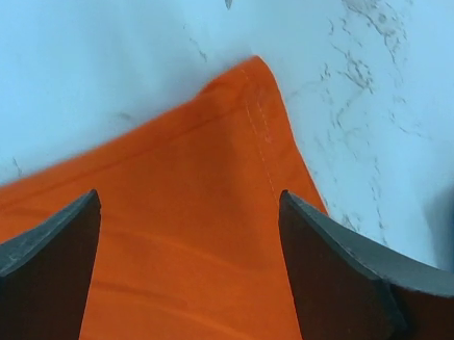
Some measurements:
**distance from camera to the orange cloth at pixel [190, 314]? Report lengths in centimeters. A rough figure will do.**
20

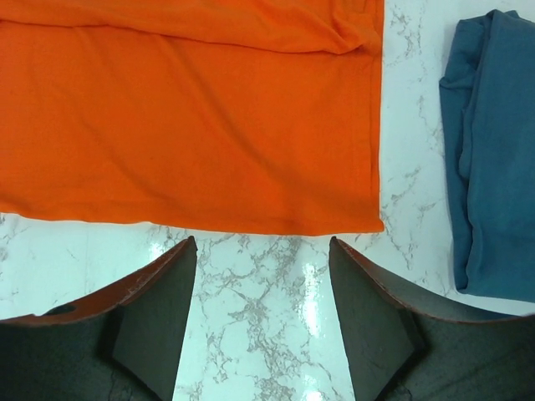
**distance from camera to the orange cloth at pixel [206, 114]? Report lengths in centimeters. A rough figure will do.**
31

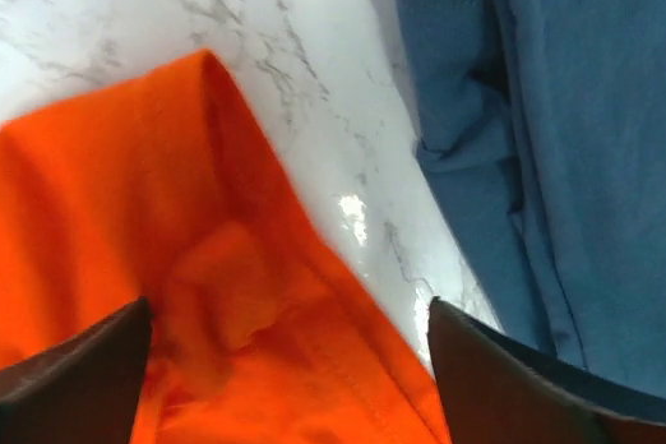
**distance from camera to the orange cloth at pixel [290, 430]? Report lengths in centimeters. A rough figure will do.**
17

